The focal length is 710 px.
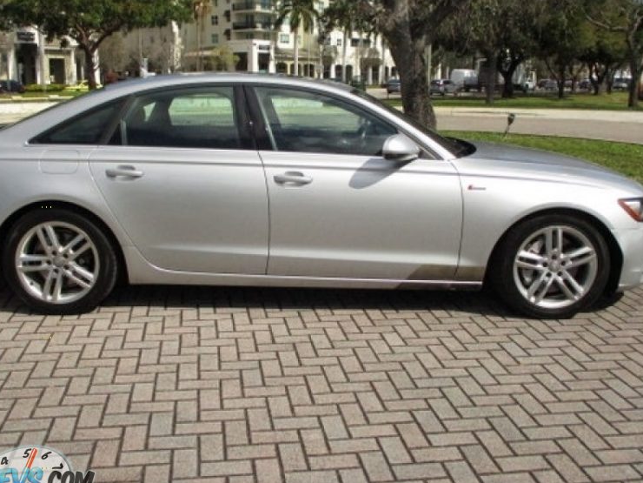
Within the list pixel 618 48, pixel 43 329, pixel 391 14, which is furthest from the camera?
pixel 618 48

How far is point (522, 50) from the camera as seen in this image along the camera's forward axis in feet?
151

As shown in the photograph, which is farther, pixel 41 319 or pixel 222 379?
pixel 41 319

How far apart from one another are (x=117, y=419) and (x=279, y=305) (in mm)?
1854

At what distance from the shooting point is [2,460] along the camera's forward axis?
3.03 meters

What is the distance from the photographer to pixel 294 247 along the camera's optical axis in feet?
15.5

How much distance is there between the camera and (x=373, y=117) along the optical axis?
15.9 feet

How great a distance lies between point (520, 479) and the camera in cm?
306

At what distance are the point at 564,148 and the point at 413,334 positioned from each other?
10636mm

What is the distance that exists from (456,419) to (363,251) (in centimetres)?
149

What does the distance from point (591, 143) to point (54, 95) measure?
3277 centimetres

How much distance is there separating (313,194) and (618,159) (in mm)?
9397

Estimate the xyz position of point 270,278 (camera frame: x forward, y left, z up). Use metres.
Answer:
(4.81, 0.34, -0.25)

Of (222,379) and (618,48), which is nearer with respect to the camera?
(222,379)

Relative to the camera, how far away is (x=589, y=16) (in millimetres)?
40006

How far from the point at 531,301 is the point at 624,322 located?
68 cm

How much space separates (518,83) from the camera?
79440mm

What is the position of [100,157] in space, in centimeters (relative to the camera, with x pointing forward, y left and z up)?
(463, 146, 55)

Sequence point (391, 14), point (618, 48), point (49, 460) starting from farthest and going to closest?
point (618, 48) → point (391, 14) → point (49, 460)

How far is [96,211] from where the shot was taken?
458 cm

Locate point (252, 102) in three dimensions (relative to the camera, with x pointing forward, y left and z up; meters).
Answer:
(4.81, 0.47, 0.95)

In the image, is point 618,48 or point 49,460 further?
point 618,48

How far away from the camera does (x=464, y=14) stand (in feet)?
50.5
